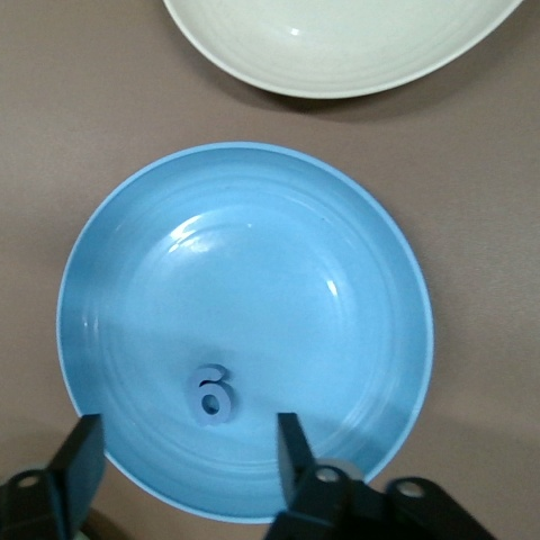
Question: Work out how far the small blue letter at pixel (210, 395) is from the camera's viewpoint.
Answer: 26.1 centimetres

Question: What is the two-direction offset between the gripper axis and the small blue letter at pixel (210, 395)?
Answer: Right: 0.7 centimetres, down: 2.5 centimetres

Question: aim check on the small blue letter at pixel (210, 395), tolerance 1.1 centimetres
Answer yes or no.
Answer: No

